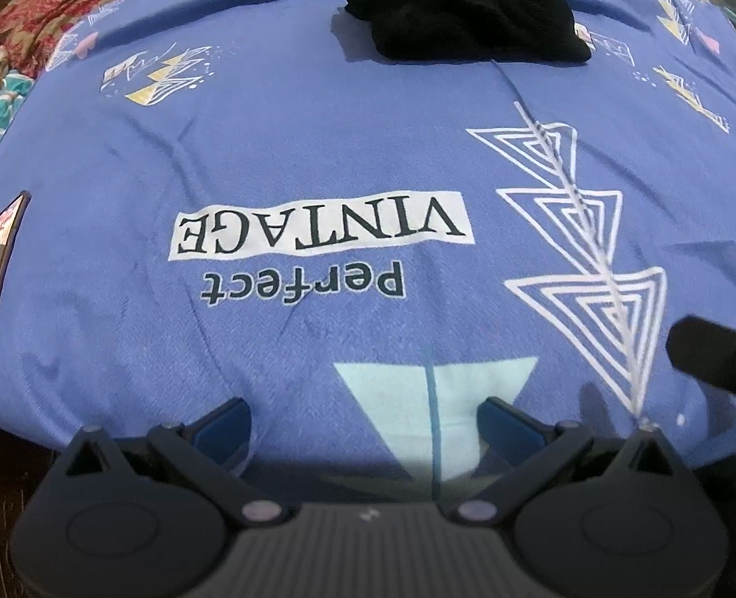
* **sensor-to-point <120, 304> distance (inches):** 6.4
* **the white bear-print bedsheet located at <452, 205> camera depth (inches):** No white bear-print bedsheet in view.
* **blue printed bedsheet position in the image:** <310, 141>
* **point <185, 97> depth estimate (inches):** 10.0
